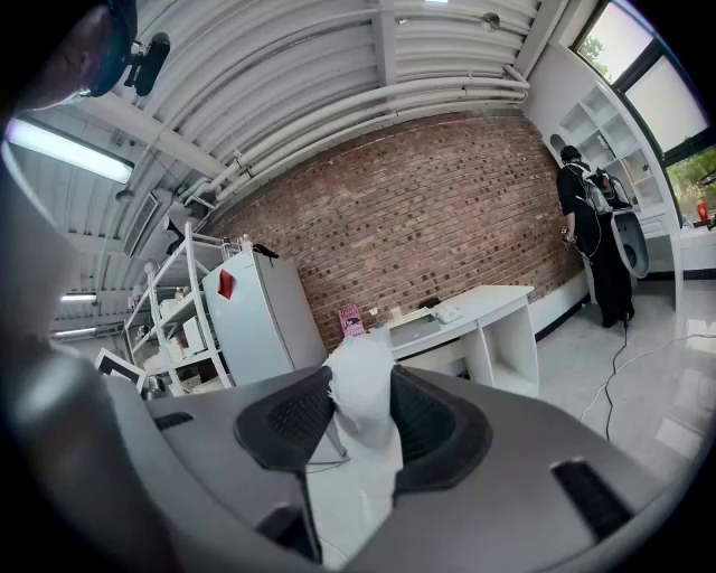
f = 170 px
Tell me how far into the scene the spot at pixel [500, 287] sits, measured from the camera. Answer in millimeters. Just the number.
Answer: 942
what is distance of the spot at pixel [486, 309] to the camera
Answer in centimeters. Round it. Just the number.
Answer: 73
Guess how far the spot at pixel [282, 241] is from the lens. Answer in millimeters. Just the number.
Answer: 1516
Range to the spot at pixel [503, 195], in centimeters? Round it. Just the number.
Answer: 120
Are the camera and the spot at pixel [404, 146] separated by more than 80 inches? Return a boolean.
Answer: False
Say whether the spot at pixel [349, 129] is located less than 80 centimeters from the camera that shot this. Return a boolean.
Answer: False
